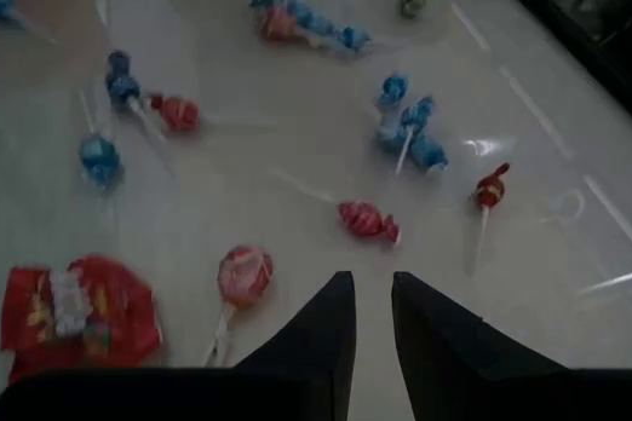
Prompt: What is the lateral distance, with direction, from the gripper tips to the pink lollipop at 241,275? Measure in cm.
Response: left by 5.9

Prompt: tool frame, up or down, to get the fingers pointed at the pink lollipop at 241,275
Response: down

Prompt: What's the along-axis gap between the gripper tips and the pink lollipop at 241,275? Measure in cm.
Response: 7.6

